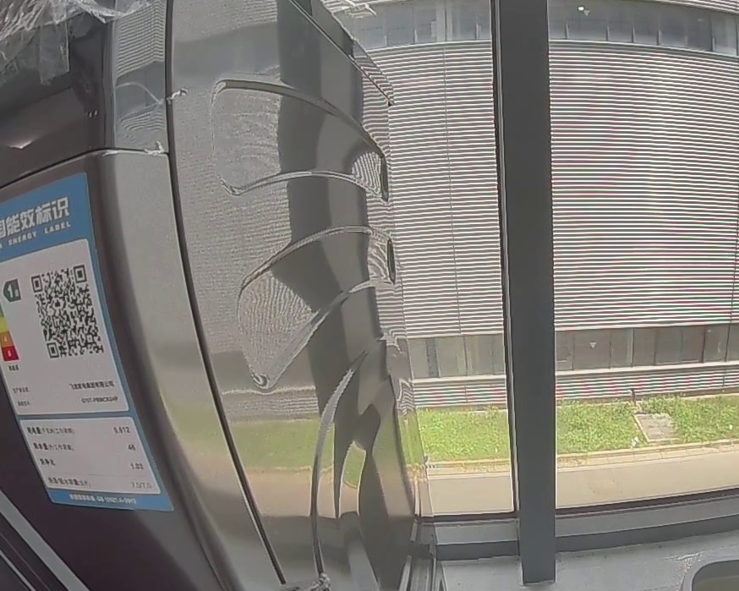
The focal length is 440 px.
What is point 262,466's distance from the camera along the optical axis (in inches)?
7.32

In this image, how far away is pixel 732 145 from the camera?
58.6cm

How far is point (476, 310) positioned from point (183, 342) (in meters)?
0.66

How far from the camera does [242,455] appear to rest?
0.17 metres

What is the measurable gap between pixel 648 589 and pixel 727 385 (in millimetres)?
454

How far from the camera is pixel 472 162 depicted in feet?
2.35

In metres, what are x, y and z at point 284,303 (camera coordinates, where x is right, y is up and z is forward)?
(-0.042, -0.004, 0.228)

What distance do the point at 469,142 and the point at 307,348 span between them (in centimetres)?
57.4

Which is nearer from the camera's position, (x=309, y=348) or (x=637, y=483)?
(x=309, y=348)

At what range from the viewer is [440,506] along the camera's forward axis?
873mm

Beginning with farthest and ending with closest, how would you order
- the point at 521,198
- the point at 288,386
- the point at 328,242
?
the point at 521,198, the point at 328,242, the point at 288,386

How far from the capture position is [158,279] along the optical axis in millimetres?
143

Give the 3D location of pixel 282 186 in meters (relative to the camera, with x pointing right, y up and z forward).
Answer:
(-0.045, 0.055, 0.234)

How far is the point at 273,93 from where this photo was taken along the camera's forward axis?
0.737 ft

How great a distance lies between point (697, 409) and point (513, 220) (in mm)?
579

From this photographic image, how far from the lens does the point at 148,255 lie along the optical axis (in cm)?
14.0

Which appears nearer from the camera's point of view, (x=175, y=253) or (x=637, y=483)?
(x=175, y=253)

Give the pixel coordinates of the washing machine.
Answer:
(106,273)
